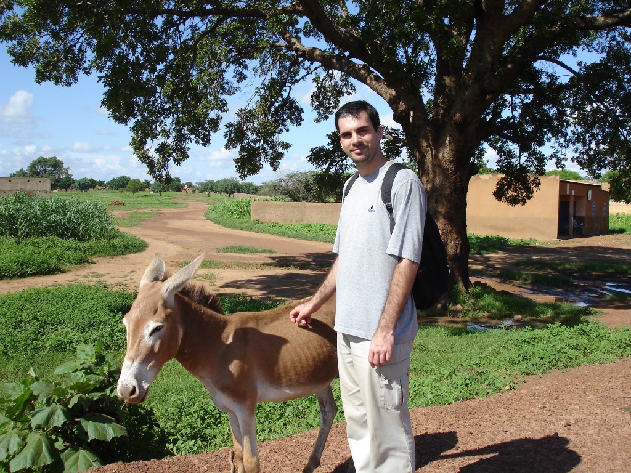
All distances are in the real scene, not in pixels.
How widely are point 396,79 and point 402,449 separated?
9.64 m

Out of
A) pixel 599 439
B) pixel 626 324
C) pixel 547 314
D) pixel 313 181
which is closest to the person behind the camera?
pixel 599 439

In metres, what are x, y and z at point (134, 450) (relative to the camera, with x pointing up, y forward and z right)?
(-1.70, 4.00, -1.44)

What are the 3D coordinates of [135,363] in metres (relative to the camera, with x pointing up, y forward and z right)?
(-0.67, 2.66, -0.95)

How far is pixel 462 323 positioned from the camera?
396 inches

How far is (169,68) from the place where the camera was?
37.7ft

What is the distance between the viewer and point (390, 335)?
99.0 inches

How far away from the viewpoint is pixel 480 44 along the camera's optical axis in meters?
10.3

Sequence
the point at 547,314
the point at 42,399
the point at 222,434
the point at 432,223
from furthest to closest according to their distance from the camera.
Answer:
the point at 547,314, the point at 222,434, the point at 42,399, the point at 432,223

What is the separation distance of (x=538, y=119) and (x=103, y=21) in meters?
10.3

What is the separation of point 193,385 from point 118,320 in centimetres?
291

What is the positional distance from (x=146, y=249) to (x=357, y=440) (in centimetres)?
1784

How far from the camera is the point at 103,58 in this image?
34.4 ft

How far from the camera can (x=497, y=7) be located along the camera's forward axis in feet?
32.8

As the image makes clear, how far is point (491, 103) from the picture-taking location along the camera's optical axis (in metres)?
11.2

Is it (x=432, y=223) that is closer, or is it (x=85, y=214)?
(x=432, y=223)

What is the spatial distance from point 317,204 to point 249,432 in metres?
26.2

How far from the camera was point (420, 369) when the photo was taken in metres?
6.54

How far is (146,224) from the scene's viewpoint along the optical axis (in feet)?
98.1

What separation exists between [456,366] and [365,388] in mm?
4258

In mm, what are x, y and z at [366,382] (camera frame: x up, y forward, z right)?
(-768, 2650, 267)

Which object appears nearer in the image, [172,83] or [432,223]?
[432,223]

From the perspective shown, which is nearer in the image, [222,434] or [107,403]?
[107,403]
